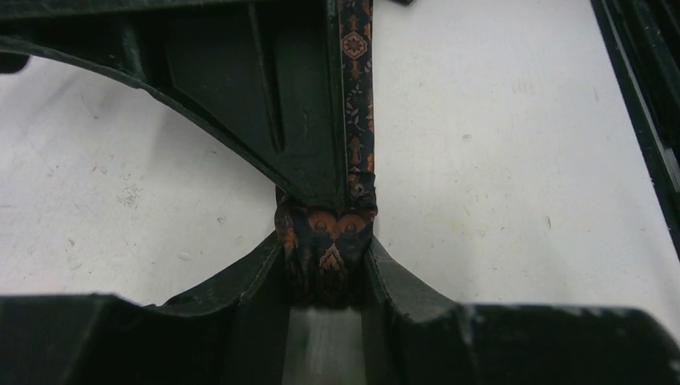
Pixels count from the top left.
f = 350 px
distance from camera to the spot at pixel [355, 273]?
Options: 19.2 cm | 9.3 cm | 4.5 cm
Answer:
9.3 cm
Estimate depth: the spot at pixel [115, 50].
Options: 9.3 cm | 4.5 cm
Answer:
9.3 cm
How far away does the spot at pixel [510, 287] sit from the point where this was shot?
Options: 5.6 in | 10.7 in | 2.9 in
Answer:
5.6 in
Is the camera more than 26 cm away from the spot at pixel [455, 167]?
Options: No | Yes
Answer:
No
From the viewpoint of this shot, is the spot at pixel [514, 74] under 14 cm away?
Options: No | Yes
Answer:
No
